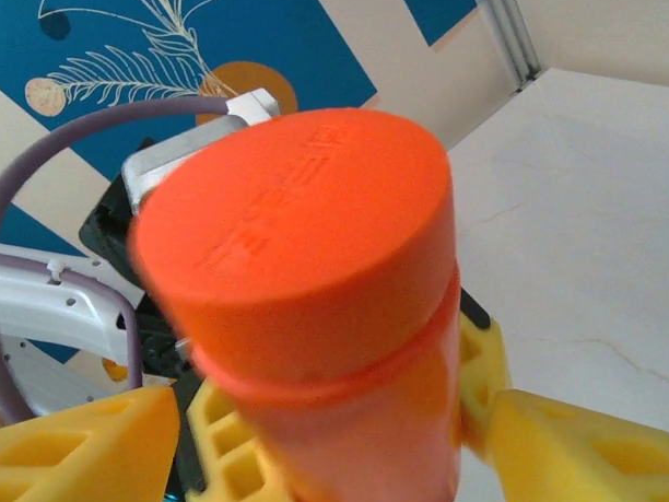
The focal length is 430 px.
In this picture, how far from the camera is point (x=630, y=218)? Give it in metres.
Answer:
0.440 metres
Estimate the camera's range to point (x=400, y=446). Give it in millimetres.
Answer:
78 millimetres
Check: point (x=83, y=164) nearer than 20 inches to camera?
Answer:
no
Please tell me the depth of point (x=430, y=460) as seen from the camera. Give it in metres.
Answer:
0.090 metres
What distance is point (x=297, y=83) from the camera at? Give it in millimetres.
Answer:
664 millimetres
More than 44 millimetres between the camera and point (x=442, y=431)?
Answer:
yes
